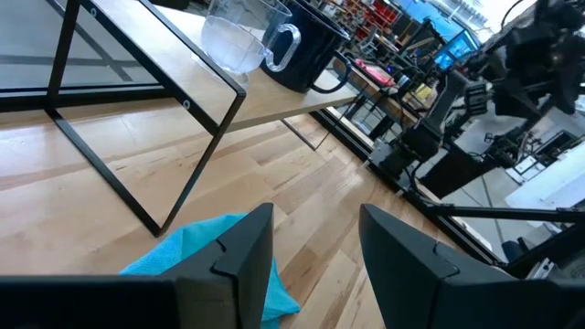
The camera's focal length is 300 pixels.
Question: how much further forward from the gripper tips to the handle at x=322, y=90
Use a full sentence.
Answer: The approach depth from the fingertips to the handle at x=322, y=90 is about 0.321m.

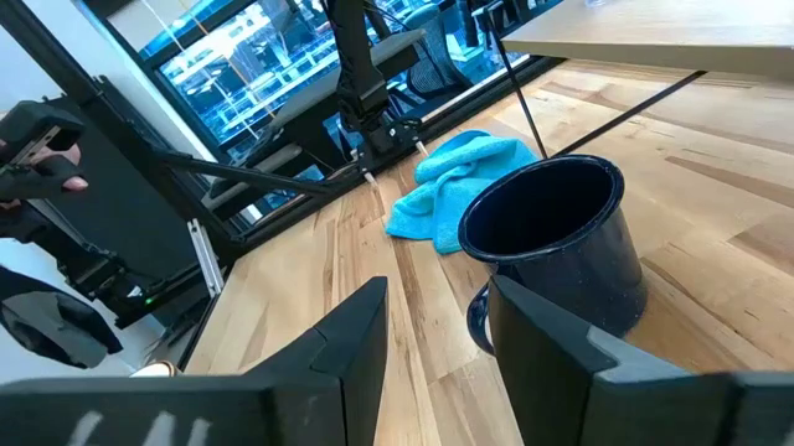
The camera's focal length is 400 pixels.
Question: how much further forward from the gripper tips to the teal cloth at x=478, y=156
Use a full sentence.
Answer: The approach depth from the fingertips to the teal cloth at x=478, y=156 is about 0.404m.

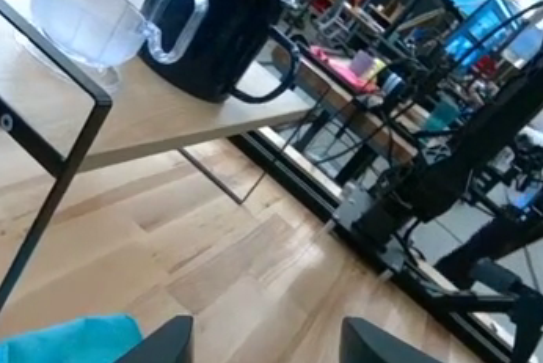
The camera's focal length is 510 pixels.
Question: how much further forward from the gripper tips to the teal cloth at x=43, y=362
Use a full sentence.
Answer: The approach depth from the fingertips to the teal cloth at x=43, y=362 is about 0.162m.

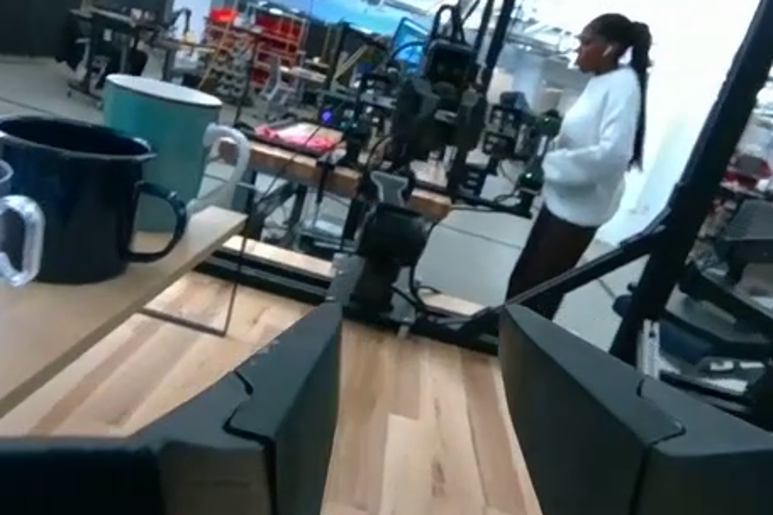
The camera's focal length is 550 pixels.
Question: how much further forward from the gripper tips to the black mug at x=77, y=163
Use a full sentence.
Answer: The approach depth from the fingertips to the black mug at x=77, y=163 is about 0.240m.

